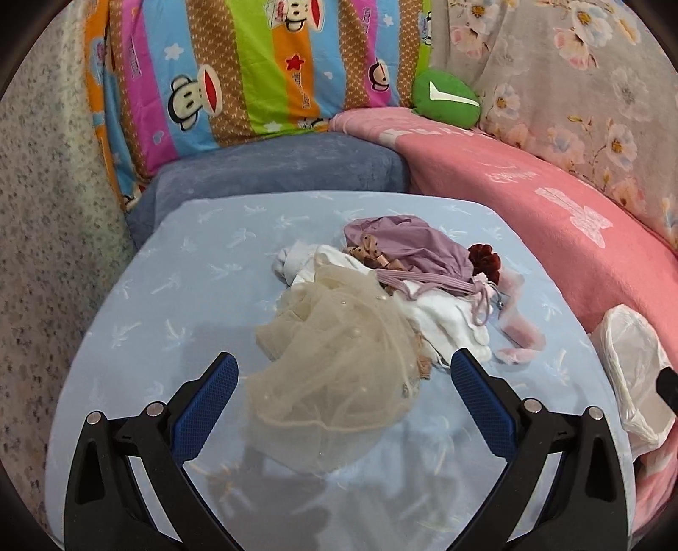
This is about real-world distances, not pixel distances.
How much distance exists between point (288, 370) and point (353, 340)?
0.04 m

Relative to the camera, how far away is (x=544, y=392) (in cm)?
18.7

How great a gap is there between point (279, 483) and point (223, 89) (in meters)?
0.94

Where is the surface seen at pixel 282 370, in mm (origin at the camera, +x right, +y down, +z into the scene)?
(-38, 56, 148)

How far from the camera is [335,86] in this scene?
808 mm

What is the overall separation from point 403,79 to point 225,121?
0.82 metres

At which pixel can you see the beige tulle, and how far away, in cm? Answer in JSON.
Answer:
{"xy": [335, 373], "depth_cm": 14.8}

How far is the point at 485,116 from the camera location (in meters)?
0.96

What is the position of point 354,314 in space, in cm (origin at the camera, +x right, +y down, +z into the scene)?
(0.6, 2.4, 16.7)

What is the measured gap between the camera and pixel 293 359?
0.15 m

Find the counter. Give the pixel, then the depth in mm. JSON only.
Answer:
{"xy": [170, 296], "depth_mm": 271}

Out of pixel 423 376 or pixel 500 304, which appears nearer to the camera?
pixel 423 376

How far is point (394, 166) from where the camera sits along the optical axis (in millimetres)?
730

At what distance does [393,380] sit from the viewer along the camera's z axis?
159mm

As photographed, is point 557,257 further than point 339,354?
Yes

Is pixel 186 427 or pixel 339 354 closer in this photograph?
pixel 186 427

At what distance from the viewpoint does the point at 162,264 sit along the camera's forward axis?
0.32 metres

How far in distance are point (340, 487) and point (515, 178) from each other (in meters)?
0.69

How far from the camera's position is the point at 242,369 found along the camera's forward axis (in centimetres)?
21.3
